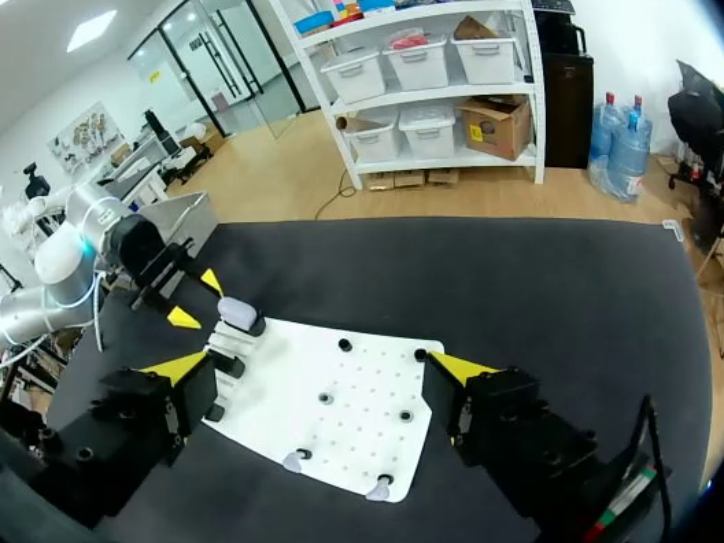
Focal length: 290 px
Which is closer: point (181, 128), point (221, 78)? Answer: Point (221, 78).
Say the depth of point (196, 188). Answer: 2.87 m.
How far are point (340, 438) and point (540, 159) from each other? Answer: 1.66 m.
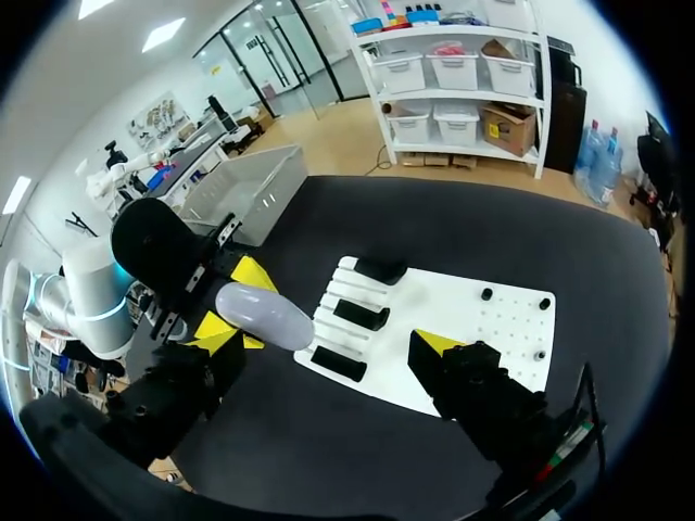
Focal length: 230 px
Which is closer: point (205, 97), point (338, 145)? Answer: Point (338, 145).
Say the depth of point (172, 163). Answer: 1.73 m.
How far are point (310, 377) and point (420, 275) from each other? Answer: 0.18 m.
